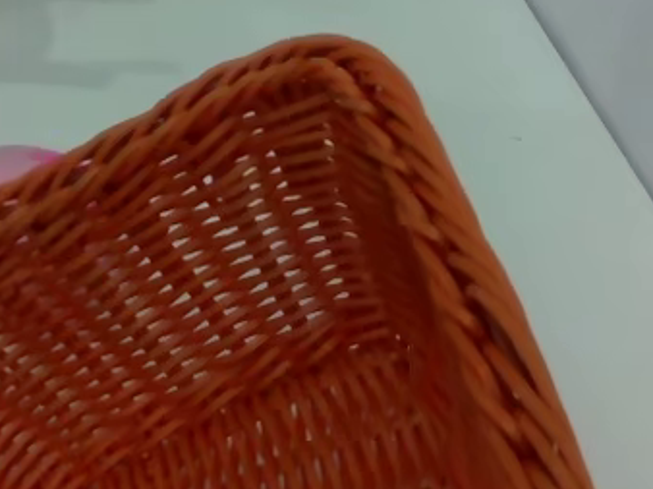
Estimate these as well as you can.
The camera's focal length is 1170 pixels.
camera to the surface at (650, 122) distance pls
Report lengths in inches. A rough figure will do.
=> From the lens, the surface at (650, 122) is about 21 in away.
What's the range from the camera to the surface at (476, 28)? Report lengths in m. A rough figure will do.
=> The estimated depth of the surface at (476, 28) from the camera is 0.63 m.
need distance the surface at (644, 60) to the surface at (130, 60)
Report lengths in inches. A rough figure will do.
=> The straight-line distance between the surface at (644, 60) and the surface at (130, 60) is 10 in.
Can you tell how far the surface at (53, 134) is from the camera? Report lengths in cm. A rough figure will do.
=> Measured from the camera, the surface at (53, 134) is 52 cm away.
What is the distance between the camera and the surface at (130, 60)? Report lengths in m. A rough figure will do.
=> Looking through the camera, the surface at (130, 60) is about 0.57 m away.
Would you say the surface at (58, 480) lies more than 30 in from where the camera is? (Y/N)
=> N
